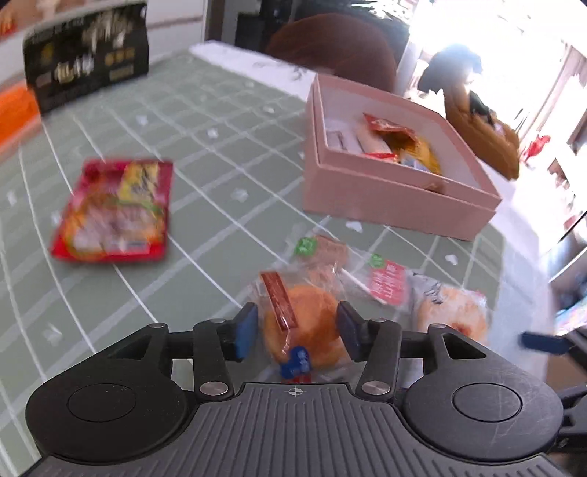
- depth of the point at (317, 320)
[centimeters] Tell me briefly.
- The point at (317, 320) has a depth from the camera of 13 cm.
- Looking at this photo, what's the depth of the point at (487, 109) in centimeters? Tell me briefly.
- The depth of the point at (487, 109) is 140 cm.
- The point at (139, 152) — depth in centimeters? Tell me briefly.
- From where the picture was taken, the point at (139, 152) is about 25 cm away.
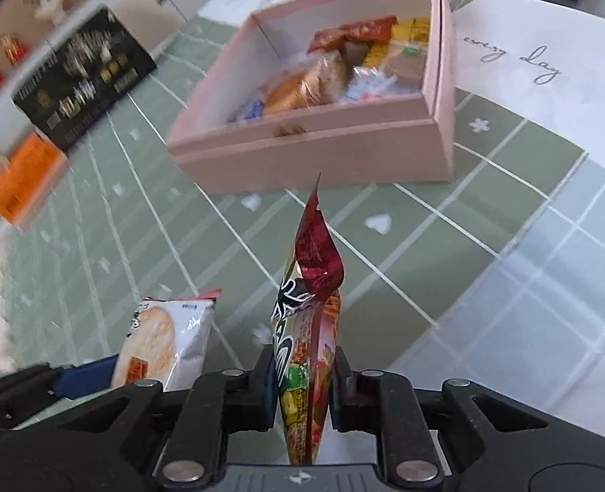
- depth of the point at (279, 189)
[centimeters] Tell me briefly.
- The point at (279, 189) has a depth from the camera of 29 cm.
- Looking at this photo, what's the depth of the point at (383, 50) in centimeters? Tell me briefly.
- The depth of the point at (383, 50) is 28 cm.
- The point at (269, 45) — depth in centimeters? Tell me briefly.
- From where the picture was taken, the point at (269, 45) is about 38 cm away.
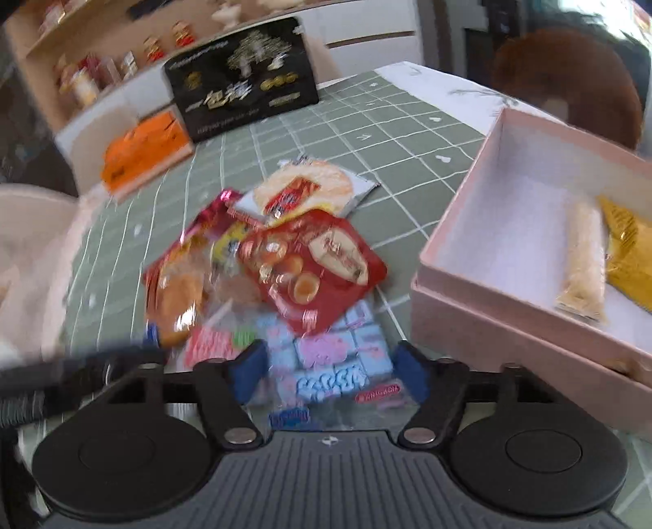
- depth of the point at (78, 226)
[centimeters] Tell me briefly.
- The point at (78, 226) has a depth from the camera of 39 cm.
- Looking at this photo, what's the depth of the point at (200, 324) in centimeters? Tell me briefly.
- The depth of the point at (200, 324) is 18 cm.
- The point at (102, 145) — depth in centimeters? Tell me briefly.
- From where the picture was taken, the point at (102, 145) is about 87 cm away.
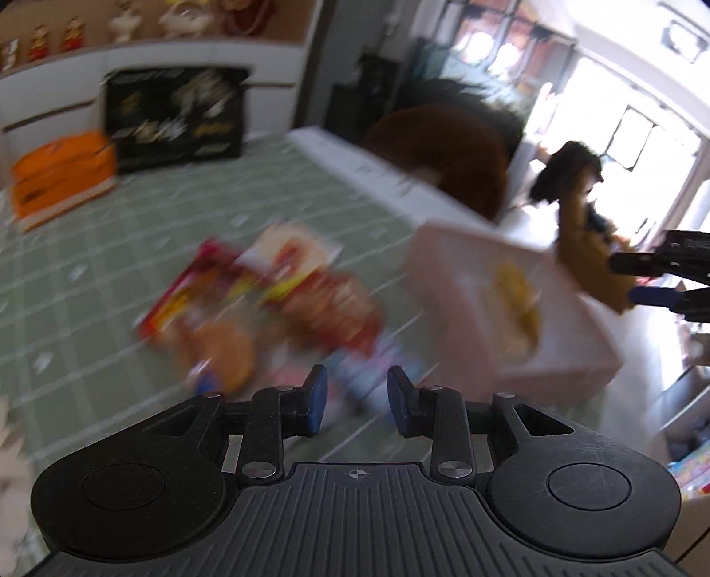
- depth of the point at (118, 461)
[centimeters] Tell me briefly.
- The point at (118, 461) has a depth from the camera of 5 cm.
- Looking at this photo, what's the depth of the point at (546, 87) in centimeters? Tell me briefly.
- The depth of the point at (546, 87) is 145 cm.
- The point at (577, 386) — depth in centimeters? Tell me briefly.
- From where the picture was taken, the point at (577, 386) is about 24 cm away.
